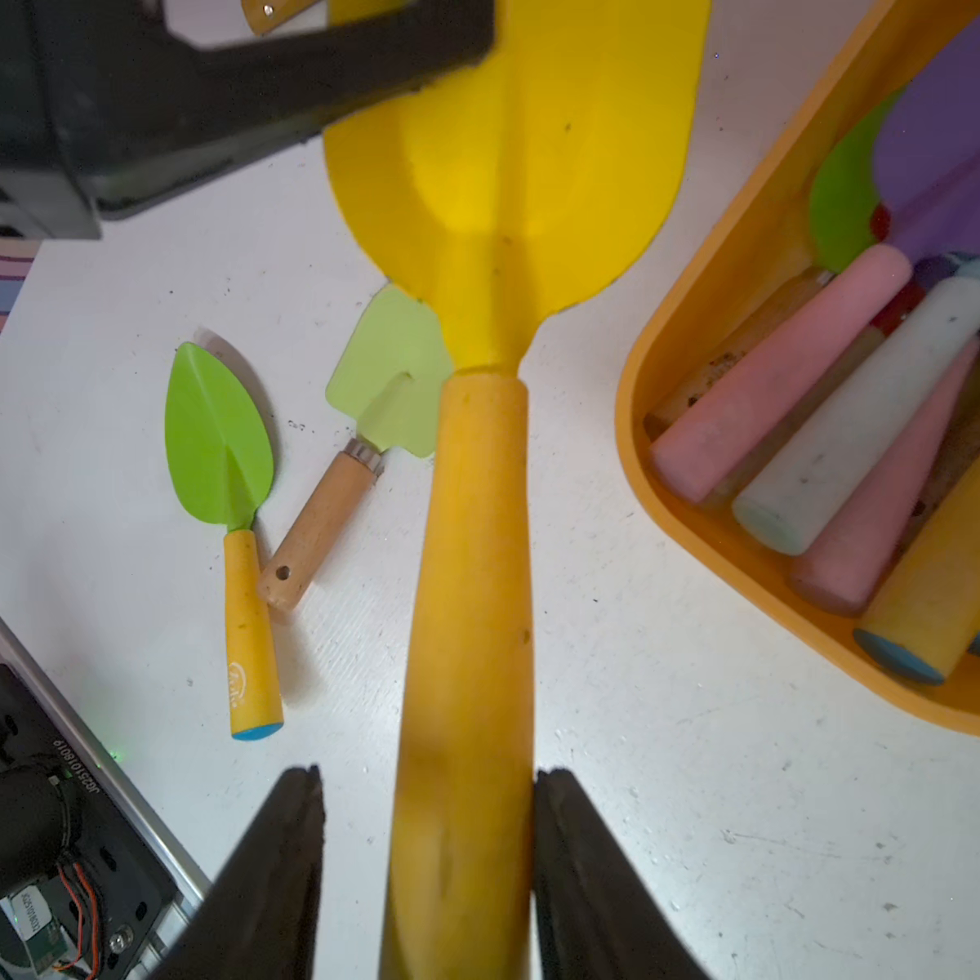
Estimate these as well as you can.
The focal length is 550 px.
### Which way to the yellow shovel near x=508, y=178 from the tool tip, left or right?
right

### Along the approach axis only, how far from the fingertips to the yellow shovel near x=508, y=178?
7.3 cm

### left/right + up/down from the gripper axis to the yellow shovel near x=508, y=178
right by 1.5 cm; up by 9.1 cm

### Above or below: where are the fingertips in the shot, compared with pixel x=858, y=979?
above

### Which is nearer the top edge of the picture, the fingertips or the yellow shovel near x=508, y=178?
the yellow shovel near x=508, y=178

